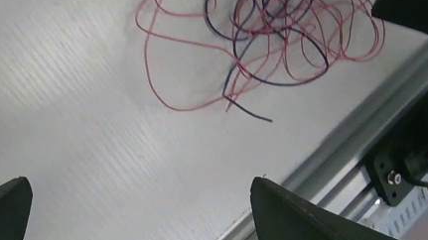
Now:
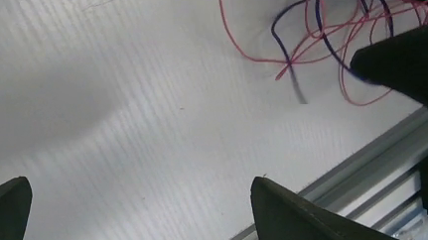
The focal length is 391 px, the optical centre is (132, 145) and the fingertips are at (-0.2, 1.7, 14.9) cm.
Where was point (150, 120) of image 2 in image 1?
[117, 169]
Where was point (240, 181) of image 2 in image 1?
[203, 202]
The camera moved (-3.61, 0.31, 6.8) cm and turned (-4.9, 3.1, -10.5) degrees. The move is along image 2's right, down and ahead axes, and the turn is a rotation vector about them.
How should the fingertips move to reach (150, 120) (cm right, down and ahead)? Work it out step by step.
Same point in image 1: (117, 169)
Lens distortion: small
With the camera's turn undone = (117, 169) rotated by (4.9, -3.1, 10.5) degrees = (95, 131)
Disparity in x = 95 − 150 = -55 px
Pixels from centre = 95 − 132 = -37 px
Depth = (focal length × move right − pixels from centre × move ahead) ÷ disparity = (391 × (-3.61) − (-37) × 6.8) ÷ (-55) = (-1411.51 − (-251.6)) ÷ (-55) = -1159.91 ÷ (-55) = 21.1 cm
Right of the camera = (x − centre x) × depth ÷ focal length = (150 − 132) × 21.1 ÷ 391 = 1.0 cm
Down from the camera = (y − centre y) × depth ÷ focal length = (120 − 145) × 21.1 ÷ 391 = -1.3 cm
From the fingertips = (right, down, depth) − fingertips = (1.0, -1.3, 21.1) − (-0.2, 1.7, 14.9) = (1.2, -3.0, 6.2) cm
Would closing now pinch that exact spot? no
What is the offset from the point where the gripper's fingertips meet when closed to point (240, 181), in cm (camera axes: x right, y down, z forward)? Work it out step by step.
Same point in image 1: (203, 202)
Lens distortion: small
With the camera's turn undone = (203, 202) rotated by (4.9, -3.1, 10.5) degrees = (173, 178)
Disparity in x = 173 − 240 = -67 px
Pixels from centre = 173 − 132 = 41 px
Depth = (focal length × move right − pixels from centre × move ahead) ÷ disparity = (391 × (-3.61) − 41 × 6.8) ÷ (-67) = (-1411.51 − 278.8) ÷ (-67) = -1690.31 ÷ (-67) = 25.2 cm
Right of the camera = (x − centre x) × depth ÷ focal length = (240 − 132) × 25.2 ÷ 391 = 7.0 cm
Down from the camera = (y − centre y) × depth ÷ focal length = (181 − 145) × 25.2 ÷ 391 = 2.3 cm
From the fingertips = (right, down, depth) − fingertips = (7.0, 2.3, 25.2) − (-0.2, 1.7, 14.9) = (7.2, 0.6, 10.3) cm
Would closing now pinch that exact spot? no
